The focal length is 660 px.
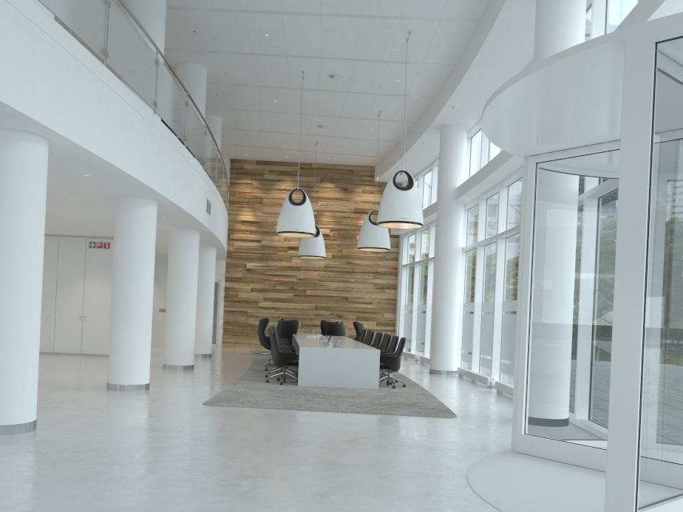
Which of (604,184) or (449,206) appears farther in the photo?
(449,206)

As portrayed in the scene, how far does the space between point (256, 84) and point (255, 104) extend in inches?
60.1

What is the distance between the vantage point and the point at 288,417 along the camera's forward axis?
27.4 ft

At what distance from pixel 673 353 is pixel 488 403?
7361 mm

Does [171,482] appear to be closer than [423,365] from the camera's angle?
Yes

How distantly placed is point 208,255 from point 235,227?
534 centimetres

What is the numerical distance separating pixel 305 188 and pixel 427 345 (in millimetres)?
7410

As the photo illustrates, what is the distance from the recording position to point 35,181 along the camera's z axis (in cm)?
683

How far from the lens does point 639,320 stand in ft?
12.7

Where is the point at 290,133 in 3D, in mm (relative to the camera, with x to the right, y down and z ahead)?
(-1515, -3638, 19911)

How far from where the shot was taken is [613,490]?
3846mm

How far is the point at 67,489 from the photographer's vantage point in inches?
183

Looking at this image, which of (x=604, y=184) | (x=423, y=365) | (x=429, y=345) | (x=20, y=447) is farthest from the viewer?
(x=429, y=345)

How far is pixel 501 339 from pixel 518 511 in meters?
9.30

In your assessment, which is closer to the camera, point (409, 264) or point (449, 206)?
point (449, 206)

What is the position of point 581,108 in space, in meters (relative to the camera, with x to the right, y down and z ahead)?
(1.94, -1.19, 5.46)

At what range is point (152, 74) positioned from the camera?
9.80 m

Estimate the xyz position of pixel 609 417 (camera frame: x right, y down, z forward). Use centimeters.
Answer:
(162, 97, 392)

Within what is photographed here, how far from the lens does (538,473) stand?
5.84 meters

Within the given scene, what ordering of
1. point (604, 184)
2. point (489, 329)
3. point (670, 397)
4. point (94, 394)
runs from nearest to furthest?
point (670, 397)
point (604, 184)
point (94, 394)
point (489, 329)

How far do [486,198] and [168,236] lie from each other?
7707 millimetres

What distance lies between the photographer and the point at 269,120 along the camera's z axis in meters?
18.7

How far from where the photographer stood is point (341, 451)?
6416 millimetres
